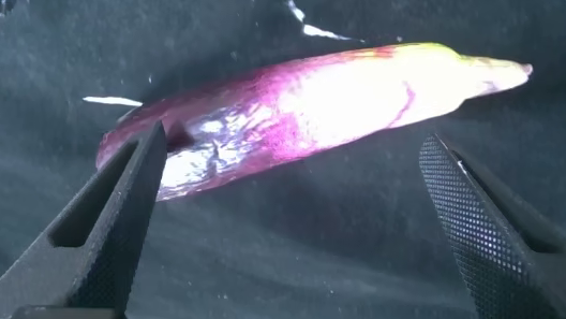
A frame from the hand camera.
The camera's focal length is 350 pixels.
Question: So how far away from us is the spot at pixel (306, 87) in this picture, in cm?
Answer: 11.6 cm

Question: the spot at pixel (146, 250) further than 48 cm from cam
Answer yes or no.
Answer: no

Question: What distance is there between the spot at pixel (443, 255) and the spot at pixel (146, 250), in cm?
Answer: 18.2 cm

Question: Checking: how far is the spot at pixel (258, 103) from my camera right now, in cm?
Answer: 11.8 cm

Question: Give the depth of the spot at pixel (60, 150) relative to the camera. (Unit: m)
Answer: 0.194 m

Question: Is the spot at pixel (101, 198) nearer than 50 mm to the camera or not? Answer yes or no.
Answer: no

